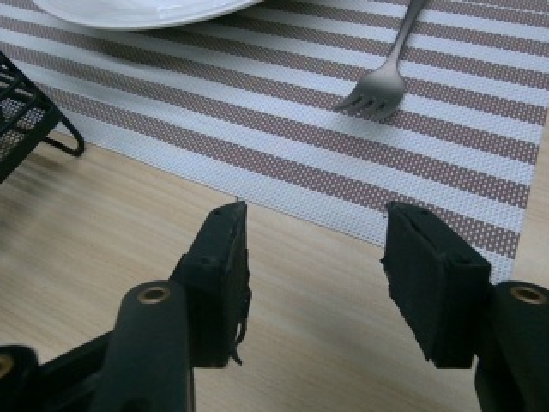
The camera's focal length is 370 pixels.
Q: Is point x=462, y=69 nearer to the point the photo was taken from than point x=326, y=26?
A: Yes.
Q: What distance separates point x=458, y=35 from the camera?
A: Roughly 196 millimetres.
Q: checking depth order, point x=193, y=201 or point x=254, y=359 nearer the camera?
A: Point x=254, y=359.
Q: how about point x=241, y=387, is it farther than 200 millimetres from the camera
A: No.
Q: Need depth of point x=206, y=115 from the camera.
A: Roughly 193 millimetres.
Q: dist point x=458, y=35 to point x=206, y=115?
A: Roughly 141 millimetres.
